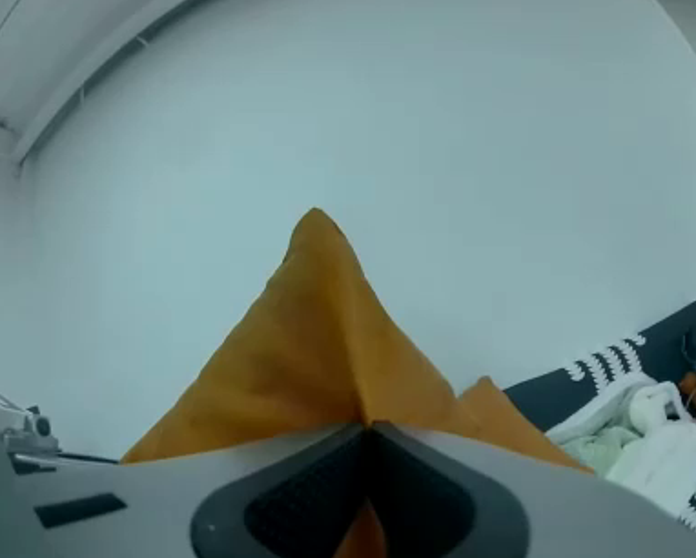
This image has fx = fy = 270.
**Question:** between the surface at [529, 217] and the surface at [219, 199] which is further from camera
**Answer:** surface at [219, 199]

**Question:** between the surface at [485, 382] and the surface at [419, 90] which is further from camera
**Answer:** surface at [419, 90]

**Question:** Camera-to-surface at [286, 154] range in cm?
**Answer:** 88.4

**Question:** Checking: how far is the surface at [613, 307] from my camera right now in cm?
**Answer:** 64.0

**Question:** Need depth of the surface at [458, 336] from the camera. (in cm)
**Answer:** 75.0

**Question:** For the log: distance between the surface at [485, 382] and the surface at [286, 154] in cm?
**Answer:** 95.2

